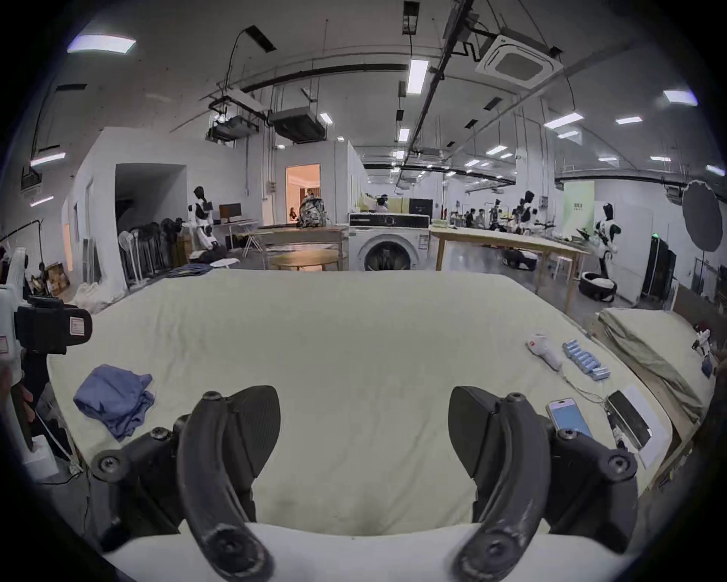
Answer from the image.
### distance pixel [293, 138] and pixel [355, 357]
A. 6.712 m B. 3.393 m C. 1.715 m D. 0.867 m
A. 6.712 m

### Say the depth of pixel [293, 138].
A. 4.974 m B. 15.901 m C. 8.894 m D. 2.782 m
A. 4.974 m

### Determine whether pixel [543, 366] is positioned at a distance of less than 0.87 m from the camera.
A. No B. Yes
B. Yes

### Please give distance of pixel [259, 373] from pixel [512, 366].
A. 0.858 m B. 2.073 m C. 0.552 m D. 1.334 m
C. 0.552 m

### Measured from the camera, is pixel [468, 156] farther than pixel [259, 373]?
A. No B. Yes
B. Yes

### distance camera pixel [355, 357]
A. 0.458 m B. 0.747 m
A. 0.458 m

### In the actual world, pixel [468, 156] is how far from pixel [195, 323]?
A. 9.955 m B. 4.681 m
A. 9.955 m

### Is pixel [512, 366] nearer the camera than pixel [195, 323], or is it the reverse?
A. pixel [512, 366] B. pixel [195, 323]
A. pixel [512, 366]

